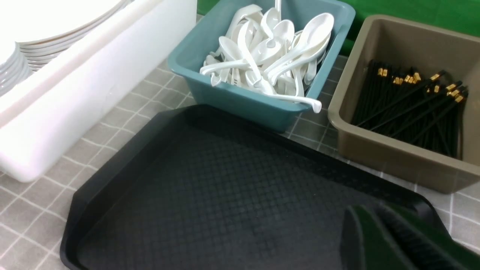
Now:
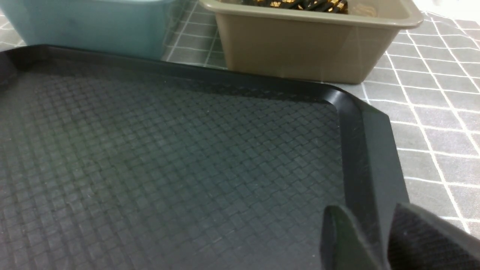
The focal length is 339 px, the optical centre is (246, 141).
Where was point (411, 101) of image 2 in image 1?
out of view
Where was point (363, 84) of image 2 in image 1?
[453, 195]
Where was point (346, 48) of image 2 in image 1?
[442, 174]
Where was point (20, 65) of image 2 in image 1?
[190, 120]
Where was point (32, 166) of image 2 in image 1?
[195, 215]
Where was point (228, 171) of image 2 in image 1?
[320, 256]
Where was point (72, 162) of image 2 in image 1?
[219, 219]
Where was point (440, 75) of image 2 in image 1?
out of view
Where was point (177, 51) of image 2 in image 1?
[300, 123]
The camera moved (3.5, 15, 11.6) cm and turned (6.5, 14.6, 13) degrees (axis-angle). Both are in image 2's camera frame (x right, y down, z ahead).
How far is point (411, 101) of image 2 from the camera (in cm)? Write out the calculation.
In image 1: out of view, so can't triangulate
Depth by eye ≈ 39.9 cm
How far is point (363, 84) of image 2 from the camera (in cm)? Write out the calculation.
In image 1: (453, 195)
Lens distortion: small
Corrected for the turn = (453, 195) rotated by (-6.5, -14.6, -13) degrees = (361, 192)
Disparity in y = 192 - 84 = 108 px
Pixels from centre = 192 - 141 = 51 px
Depth = (focal length * move down - pixels from centre * move ahead) / disparity = (339 * 15 - 51 * 11.6) / 108 = (5085 - 591.6) / 108 = 4493.4 / 108 = 41.6 cm
